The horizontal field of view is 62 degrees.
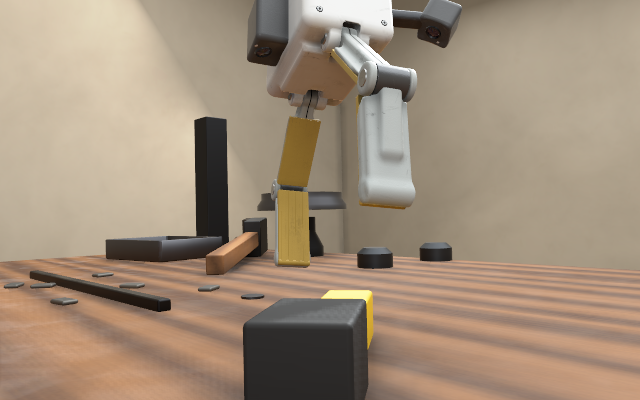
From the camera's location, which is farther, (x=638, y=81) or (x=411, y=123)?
(x=411, y=123)

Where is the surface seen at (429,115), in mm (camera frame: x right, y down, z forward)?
(478, -369, 2309)

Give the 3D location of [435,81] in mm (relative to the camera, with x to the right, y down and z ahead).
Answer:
(499, -512, 2286)

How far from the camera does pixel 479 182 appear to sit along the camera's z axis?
213.2 centimetres

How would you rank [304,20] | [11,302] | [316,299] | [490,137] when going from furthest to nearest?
1. [490,137]
2. [11,302]
3. [304,20]
4. [316,299]

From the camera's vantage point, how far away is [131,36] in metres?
1.964

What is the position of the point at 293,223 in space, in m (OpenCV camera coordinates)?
(-0.020, 0.018, 0.396)

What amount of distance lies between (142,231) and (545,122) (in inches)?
60.57

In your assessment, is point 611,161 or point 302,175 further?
point 611,161

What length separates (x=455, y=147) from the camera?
221.3 centimetres

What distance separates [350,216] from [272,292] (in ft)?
7.175

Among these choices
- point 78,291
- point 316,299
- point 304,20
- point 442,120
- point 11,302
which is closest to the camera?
point 316,299

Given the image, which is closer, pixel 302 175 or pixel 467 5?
pixel 302 175

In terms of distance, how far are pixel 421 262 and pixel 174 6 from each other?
69.22 inches

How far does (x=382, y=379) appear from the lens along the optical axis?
223 mm

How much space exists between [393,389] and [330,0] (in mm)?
222

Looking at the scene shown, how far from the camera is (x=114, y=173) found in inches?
74.92

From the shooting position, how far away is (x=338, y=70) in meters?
0.348

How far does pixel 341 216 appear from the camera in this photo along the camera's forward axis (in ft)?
8.817

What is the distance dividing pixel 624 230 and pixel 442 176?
28.85 inches

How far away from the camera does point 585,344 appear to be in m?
0.272

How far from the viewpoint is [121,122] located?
75.86 inches

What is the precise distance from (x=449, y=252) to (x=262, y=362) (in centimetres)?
60.2
